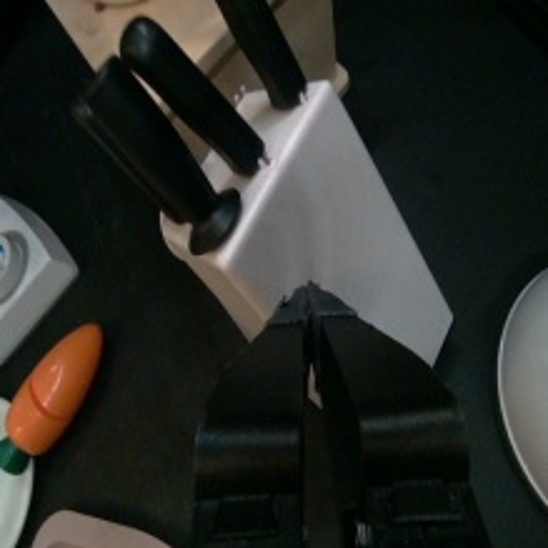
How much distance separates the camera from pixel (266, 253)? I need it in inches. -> 6.0 in.
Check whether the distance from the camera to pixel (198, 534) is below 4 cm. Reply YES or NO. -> NO
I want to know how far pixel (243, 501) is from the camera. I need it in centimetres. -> Looks like 7.2 cm.
